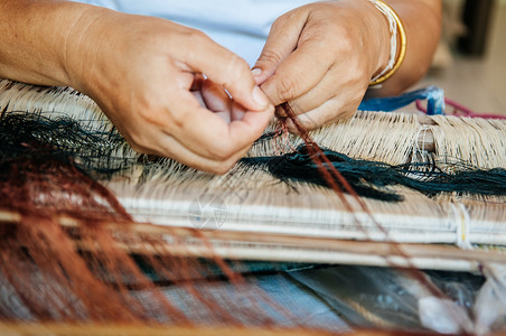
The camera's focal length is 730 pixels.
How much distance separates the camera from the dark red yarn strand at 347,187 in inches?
Roughly 19.4 inches from the viewpoint.
